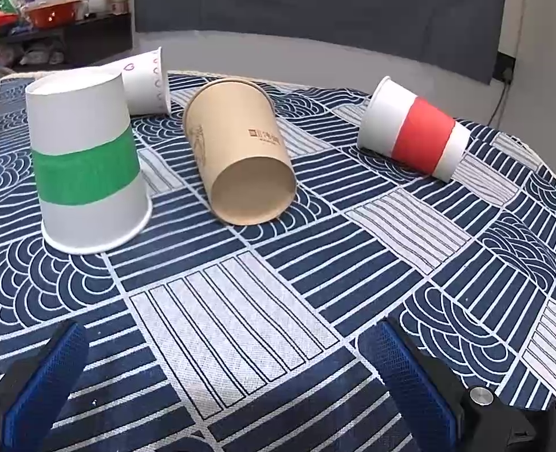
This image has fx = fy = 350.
**Report the depth value at the round table located at (513, 244).**
Around 24 cm

**Of the brown cup located at (244, 152) and the red-banded cup located at (415, 129), which one is farther from the camera?**
The red-banded cup

**Give me the depth of the spot at (487, 260).**
Around 21 cm

